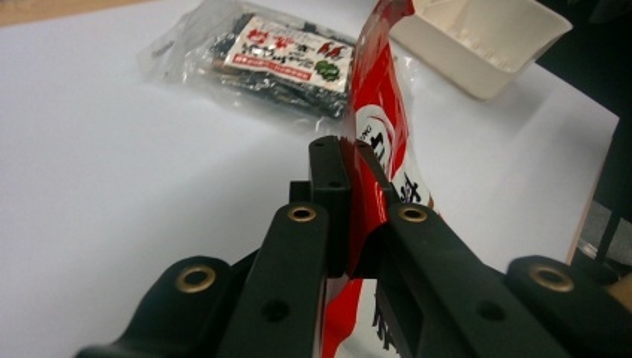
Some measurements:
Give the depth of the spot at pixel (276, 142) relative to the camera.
29.4 cm.
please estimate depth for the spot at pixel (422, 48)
43.6 cm.
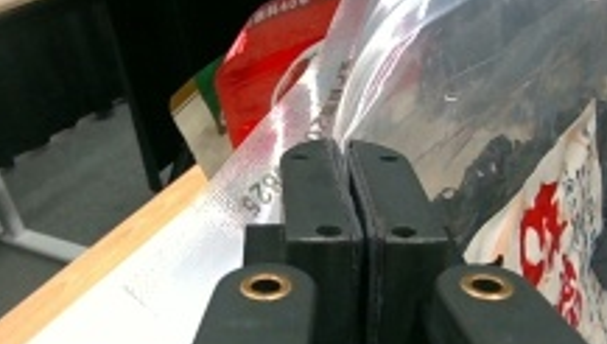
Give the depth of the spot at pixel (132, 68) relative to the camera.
151.1 cm.
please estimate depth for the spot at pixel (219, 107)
41.2 cm.
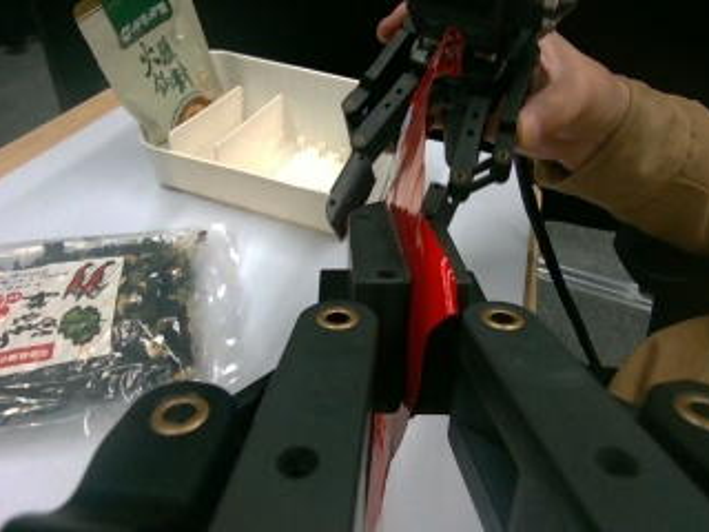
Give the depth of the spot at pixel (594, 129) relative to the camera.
30.8 cm.
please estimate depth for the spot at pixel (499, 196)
51.8 cm.
